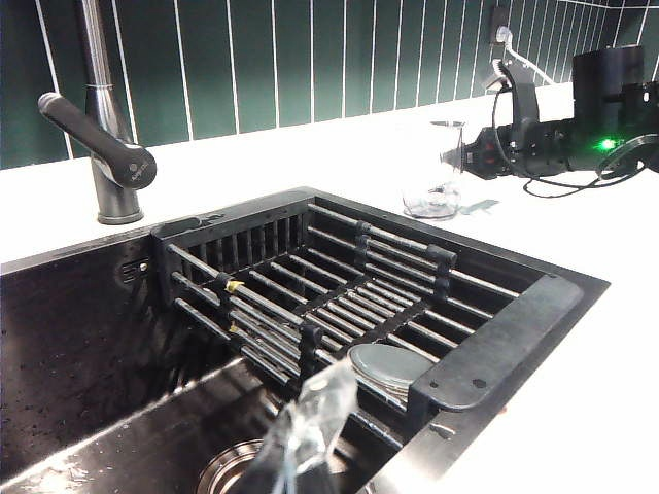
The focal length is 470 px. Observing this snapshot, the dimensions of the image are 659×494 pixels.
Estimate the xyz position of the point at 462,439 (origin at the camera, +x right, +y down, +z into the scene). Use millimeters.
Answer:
(66, 101, 247)

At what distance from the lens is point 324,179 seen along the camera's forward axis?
0.698 metres

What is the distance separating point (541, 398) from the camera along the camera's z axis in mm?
286

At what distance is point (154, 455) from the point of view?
475 mm

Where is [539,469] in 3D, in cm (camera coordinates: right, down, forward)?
(10.2, 11.3, 23.9)

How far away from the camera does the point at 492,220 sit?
1.810ft

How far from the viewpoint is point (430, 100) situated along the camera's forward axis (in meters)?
1.030

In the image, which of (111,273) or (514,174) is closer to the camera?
(111,273)

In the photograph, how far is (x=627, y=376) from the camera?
12.09 inches

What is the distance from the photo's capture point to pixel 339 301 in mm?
502

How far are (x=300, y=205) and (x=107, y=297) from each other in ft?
0.794

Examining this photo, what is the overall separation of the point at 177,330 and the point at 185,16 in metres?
0.387

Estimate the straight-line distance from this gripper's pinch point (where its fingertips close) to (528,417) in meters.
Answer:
0.222

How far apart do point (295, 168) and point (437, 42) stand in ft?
1.547

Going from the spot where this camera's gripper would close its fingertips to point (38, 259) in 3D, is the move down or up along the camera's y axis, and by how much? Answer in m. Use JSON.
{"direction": "up", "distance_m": 0.028}

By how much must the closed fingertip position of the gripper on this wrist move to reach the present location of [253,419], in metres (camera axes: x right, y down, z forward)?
(-0.085, 0.153, 0.427)

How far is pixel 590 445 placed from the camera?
255mm

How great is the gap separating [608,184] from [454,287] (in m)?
0.178

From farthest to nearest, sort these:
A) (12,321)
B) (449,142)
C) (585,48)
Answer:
(585,48) > (449,142) > (12,321)

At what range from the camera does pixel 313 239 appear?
608 mm

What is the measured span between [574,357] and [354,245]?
286 millimetres

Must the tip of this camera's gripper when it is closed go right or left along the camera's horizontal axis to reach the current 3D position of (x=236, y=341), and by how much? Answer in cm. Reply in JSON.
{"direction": "left", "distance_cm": 8.4}

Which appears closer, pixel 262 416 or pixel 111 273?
pixel 111 273

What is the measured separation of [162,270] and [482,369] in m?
0.336

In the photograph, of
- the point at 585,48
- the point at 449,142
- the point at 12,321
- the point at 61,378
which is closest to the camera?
the point at 12,321

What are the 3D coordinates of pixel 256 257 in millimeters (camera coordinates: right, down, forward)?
(-99, 12, 565)

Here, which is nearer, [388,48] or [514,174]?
[514,174]
